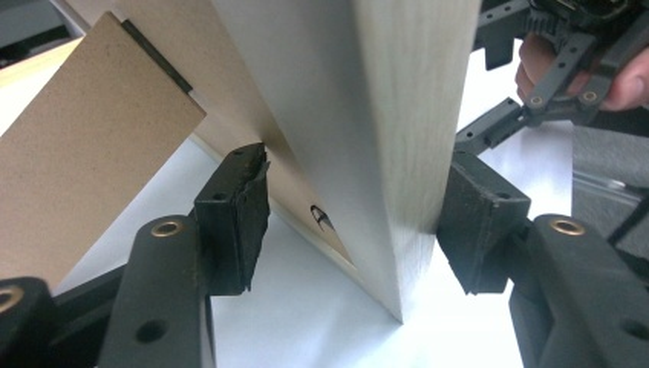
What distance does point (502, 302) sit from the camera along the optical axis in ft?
0.605

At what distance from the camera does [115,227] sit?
21.8 centimetres

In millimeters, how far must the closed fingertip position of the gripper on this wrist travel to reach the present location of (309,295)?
104

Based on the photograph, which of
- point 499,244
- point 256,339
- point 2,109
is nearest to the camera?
point 499,244

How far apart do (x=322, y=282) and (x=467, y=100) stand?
0.247 meters

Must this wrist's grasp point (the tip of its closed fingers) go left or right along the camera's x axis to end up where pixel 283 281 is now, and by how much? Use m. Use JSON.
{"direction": "left", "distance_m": 0.028}

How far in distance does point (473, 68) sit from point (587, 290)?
37.4 cm

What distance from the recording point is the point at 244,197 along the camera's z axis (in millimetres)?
83

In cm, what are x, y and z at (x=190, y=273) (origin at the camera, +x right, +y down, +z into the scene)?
(-2.5, 1.7, 6.3)

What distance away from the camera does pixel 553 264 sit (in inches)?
2.51

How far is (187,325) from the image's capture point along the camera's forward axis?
2.05 inches

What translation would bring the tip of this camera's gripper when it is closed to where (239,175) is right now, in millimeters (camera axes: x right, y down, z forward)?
(-27, 2, -19)

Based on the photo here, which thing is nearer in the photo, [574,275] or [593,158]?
[574,275]

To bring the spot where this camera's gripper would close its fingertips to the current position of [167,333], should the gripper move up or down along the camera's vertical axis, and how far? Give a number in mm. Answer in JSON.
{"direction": "down", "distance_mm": 28}

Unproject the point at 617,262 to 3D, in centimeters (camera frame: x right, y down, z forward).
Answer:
(5.6, 1.5, 6.3)

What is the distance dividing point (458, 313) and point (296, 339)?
0.088 m

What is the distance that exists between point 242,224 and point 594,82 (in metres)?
0.192

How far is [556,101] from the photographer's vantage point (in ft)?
0.581

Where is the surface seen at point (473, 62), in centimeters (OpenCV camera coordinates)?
(17.3, -14.2, 38.4)

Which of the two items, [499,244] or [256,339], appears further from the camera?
[256,339]

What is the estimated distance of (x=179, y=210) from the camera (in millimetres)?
228

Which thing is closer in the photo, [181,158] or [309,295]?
[309,295]

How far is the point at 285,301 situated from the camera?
0.603 ft

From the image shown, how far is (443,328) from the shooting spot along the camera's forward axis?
6.86 inches

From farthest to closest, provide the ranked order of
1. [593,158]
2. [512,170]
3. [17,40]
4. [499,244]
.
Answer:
[17,40] → [593,158] → [512,170] → [499,244]

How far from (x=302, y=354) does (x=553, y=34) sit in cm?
23.4
